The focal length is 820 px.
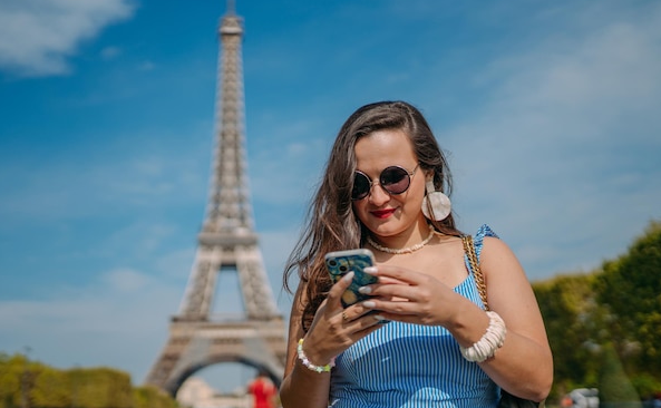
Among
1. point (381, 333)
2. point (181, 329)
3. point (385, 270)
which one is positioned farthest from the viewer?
point (181, 329)

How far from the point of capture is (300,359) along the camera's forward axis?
2.48 m

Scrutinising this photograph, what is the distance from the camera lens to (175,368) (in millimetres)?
55529

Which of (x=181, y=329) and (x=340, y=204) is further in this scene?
(x=181, y=329)

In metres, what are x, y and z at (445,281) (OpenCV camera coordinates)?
(0.36, 0.25, 2.60)

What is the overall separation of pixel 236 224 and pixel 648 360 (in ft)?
137

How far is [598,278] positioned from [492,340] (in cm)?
2844

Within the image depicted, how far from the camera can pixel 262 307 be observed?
58.8 m

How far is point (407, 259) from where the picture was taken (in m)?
2.71

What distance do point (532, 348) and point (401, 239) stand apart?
599mm

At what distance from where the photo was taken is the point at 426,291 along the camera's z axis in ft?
6.95

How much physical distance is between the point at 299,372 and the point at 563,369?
3301 centimetres

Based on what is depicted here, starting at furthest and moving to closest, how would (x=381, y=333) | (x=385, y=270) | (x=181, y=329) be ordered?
(x=181, y=329) > (x=381, y=333) > (x=385, y=270)

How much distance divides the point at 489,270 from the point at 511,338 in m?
0.31

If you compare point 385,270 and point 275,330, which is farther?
point 275,330

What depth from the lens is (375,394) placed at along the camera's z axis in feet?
8.16

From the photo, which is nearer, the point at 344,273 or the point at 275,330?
the point at 344,273

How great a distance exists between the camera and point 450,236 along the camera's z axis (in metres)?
2.76

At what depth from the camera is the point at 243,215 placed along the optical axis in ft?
207

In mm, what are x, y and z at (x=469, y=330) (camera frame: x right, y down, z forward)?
(379, 344, 2228)

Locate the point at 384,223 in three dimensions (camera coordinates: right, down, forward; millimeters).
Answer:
(170, 62, 2600)

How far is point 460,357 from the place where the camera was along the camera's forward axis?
2435 mm

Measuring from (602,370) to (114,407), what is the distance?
29.9 m
